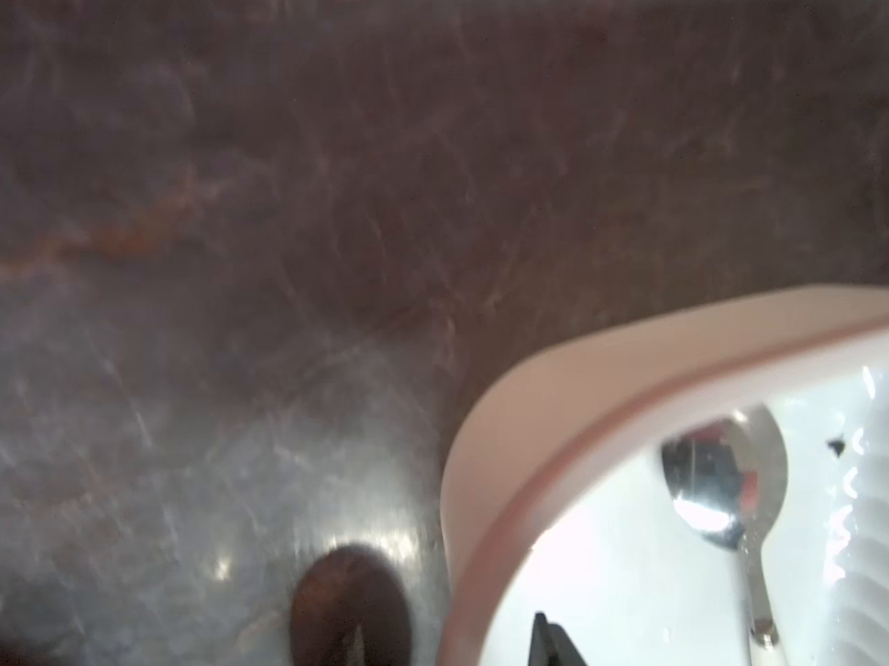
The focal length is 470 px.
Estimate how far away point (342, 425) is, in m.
0.12
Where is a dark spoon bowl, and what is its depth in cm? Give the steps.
Pixel: (349, 604)
Edge pixels: (289, 614), (409, 605)
Span in the image = √((409 − 289)² + (614 − 605)²) = 120 px
Real span ≈ 3.6 cm
Distance from the camera = focal length × real span / span in the image = 470 × 3.6 / 120 = 14.1 cm
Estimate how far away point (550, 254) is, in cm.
12.0
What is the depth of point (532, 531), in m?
0.06
